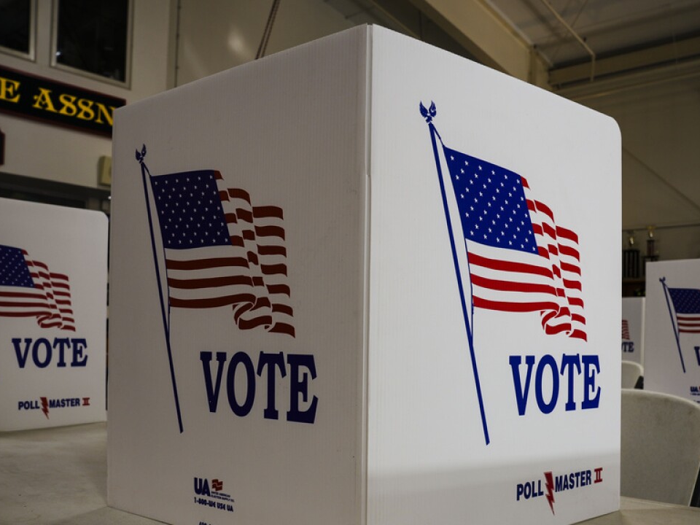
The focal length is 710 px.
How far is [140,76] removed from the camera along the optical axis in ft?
18.5

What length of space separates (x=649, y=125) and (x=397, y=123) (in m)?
8.82

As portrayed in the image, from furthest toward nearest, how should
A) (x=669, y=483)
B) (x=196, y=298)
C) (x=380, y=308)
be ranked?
1. (x=669, y=483)
2. (x=196, y=298)
3. (x=380, y=308)

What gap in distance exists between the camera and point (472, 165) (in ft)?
2.20

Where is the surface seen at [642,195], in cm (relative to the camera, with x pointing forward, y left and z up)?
(854, -357, 81)

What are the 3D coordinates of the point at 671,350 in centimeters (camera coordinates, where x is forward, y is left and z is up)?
(267, -123, -33)

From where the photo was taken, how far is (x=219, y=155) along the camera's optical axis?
2.34 ft

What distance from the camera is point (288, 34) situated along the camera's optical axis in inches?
266

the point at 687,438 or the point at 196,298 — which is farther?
the point at 687,438

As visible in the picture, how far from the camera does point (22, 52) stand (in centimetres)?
495

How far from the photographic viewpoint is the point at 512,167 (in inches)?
28.4

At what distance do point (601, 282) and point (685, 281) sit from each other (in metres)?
1.98

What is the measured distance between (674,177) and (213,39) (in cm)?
550

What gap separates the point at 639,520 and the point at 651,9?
778cm

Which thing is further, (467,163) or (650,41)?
(650,41)

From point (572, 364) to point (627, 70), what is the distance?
8.33 m

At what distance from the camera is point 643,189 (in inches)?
336

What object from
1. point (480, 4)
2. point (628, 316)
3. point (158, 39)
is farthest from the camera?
point (480, 4)

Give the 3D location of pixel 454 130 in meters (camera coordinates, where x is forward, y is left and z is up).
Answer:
(0.66, -0.10, 0.12)

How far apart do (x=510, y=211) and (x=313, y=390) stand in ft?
0.88

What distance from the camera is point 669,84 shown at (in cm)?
834

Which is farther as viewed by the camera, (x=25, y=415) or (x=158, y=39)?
(x=158, y=39)

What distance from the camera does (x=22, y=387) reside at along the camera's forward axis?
1.33 m
